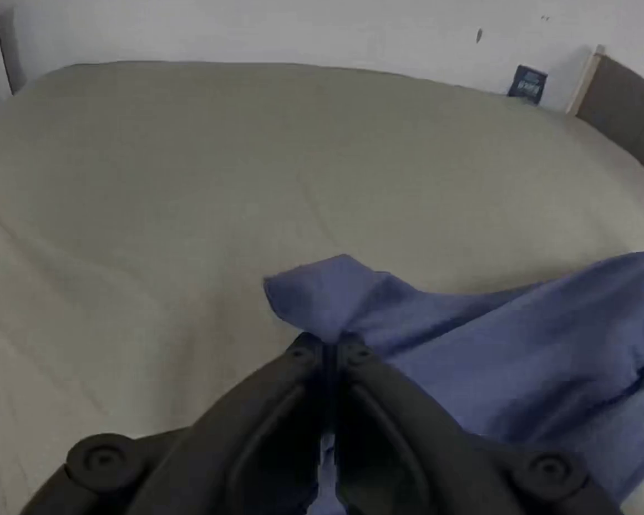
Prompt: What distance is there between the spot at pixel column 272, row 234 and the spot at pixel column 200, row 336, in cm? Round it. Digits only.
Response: 14

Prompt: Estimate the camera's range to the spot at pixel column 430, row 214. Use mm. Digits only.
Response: 413

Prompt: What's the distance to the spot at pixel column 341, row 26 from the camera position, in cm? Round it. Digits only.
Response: 74

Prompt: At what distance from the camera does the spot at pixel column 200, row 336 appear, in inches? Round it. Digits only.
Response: 11

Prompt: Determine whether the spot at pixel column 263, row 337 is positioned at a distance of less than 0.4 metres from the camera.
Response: Yes.

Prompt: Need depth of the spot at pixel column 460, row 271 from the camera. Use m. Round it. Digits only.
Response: 0.36

